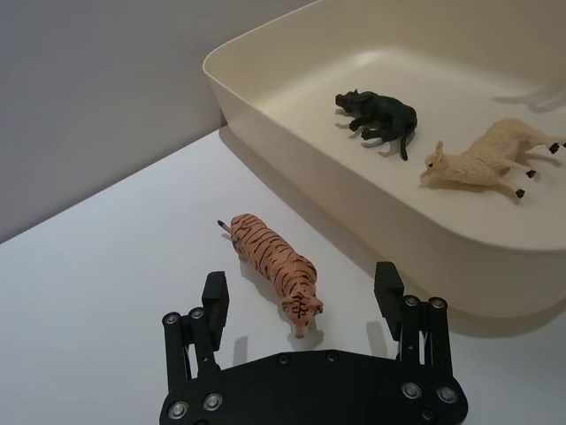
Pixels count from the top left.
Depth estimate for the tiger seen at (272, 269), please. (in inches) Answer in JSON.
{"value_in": 7.3}
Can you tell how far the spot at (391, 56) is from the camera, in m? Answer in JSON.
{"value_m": 0.420}
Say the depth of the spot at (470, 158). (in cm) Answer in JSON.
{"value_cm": 25.0}
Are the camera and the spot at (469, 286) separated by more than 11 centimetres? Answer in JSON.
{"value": true}
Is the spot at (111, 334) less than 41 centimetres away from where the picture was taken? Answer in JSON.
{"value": true}
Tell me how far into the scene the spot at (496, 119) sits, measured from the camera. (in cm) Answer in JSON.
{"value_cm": 31.2}
